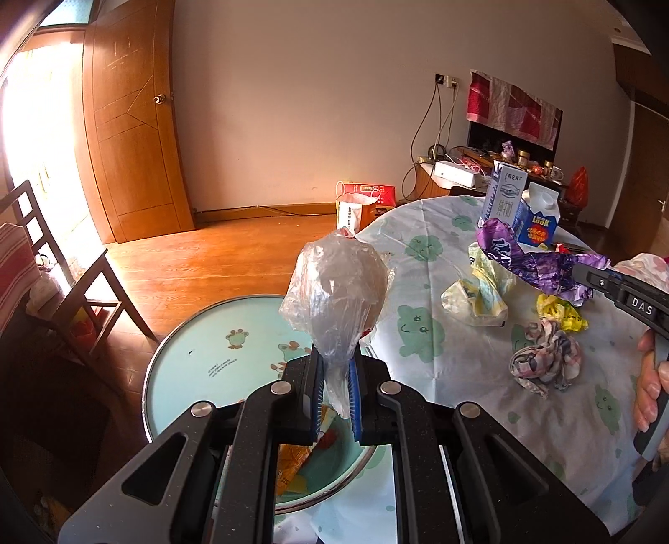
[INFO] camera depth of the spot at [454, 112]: 54.4 inches
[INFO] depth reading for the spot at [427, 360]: 7.9 inches
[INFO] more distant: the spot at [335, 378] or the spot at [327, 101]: the spot at [327, 101]
